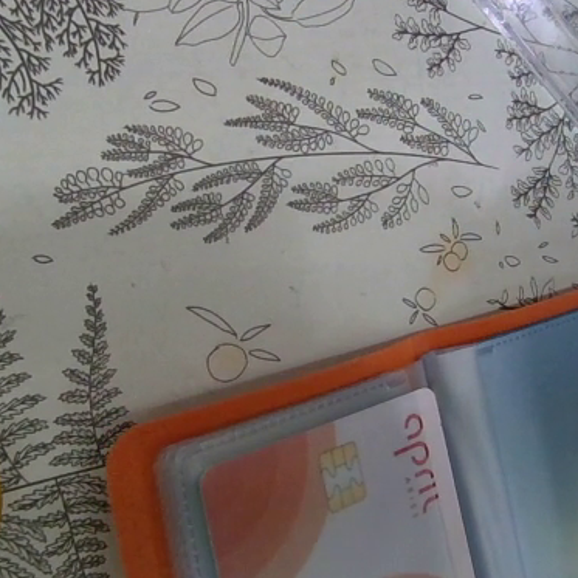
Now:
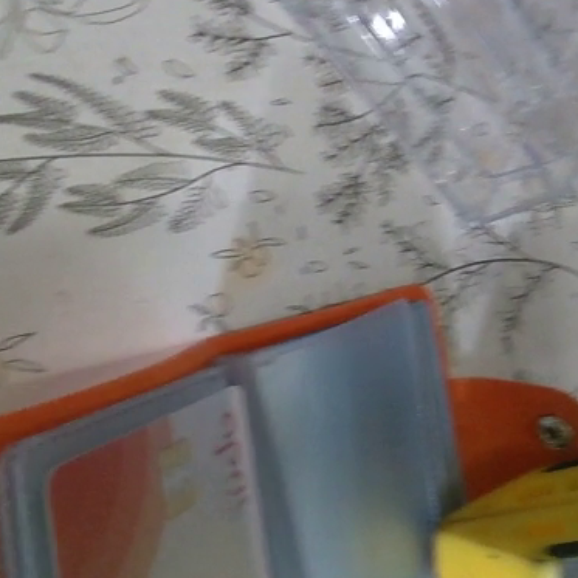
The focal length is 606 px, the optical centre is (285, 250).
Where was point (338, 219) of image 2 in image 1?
[530, 213]
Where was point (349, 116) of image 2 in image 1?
[537, 109]
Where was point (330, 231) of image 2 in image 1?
[524, 225]
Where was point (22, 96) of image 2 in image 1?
[252, 100]
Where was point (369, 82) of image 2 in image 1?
[557, 73]
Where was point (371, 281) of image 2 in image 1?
[562, 275]
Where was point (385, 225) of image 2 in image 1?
[574, 218]
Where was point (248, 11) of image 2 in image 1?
[443, 7]
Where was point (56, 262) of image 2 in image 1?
[286, 258]
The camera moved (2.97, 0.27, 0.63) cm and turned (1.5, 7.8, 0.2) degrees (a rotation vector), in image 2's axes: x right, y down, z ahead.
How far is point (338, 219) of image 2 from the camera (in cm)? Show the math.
In image 1: (530, 213)
Lens distortion: small
Corrected for the turn = (530, 213) rotated by (-1.5, -7.8, -0.2) degrees = (438, 230)
Shift in x = 438 - 338 = 100 px
Pixels from centre = 438 - 285 = 153 px
Depth = (focal length * move right - pixels from centre * move ahead) / shift = (606 * 2.97 - 153 * 0.63) / 100 = (1799.82 - 96.39) / 100 = 1703.43 / 100 = 17.0 cm
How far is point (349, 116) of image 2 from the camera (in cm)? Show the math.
In image 1: (537, 109)
Lens distortion: small
Corrected for the turn = (537, 109) rotated by (-1.5, -7.8, -0.2) degrees = (443, 131)
Shift in x = 443 - 349 = 94 px
Pixels from centre = 443 - 285 = 158 px
Depth = (focal length * move right - pixels from centre * move ahead) / shift = (606 * 2.97 - 158 * 0.63) / 94 = (1799.82 - 99.54) / 94 = 1700.28 / 94 = 18.1 cm
